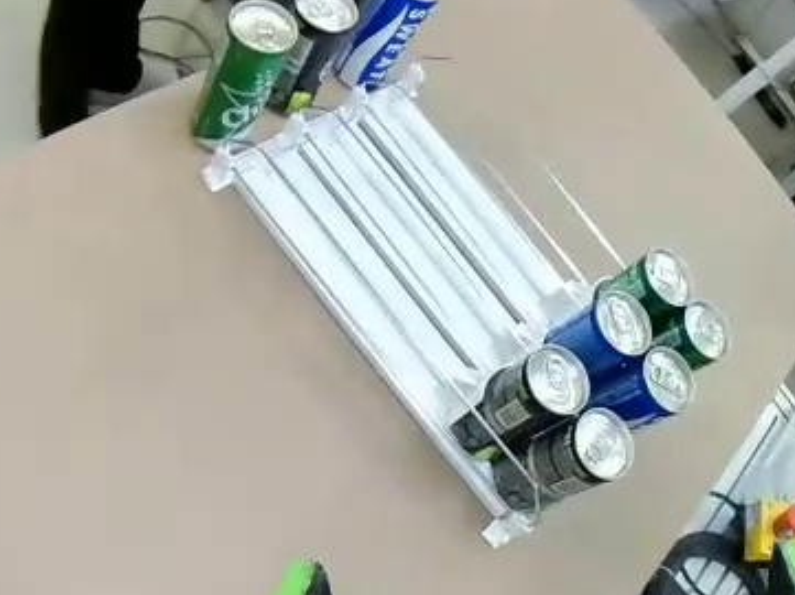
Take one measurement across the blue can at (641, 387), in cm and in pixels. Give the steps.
True size ≈ 4.4 cm
Edges: (629, 369), (663, 418)
Apparent size = √((663 − 629)² + (418 − 369)²) = 60 px
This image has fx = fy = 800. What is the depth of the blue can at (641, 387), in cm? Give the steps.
Distance = focal length × true size / apparent size = 800 × 4.4 / 60 = 58.7 cm
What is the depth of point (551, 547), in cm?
64.5
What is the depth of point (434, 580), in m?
0.58
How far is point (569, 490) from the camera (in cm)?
56.8
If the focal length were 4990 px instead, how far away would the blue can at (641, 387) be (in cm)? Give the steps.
Distance = focal length × true size / apparent size = 4990 × 4.4 / 60 = 365.9 cm
